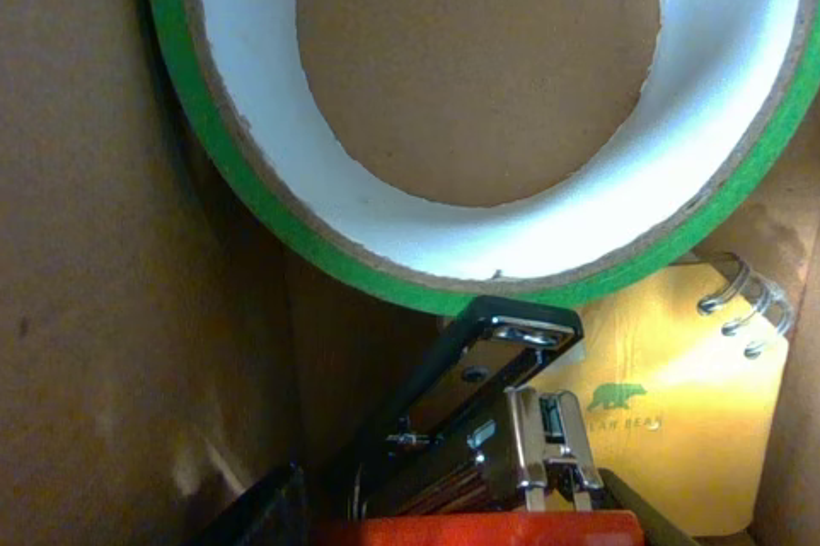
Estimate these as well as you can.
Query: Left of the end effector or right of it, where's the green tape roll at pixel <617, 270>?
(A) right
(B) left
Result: A
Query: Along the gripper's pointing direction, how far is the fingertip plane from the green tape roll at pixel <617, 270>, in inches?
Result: 0.2 in
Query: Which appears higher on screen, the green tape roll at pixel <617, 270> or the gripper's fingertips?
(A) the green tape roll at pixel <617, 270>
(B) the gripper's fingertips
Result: A
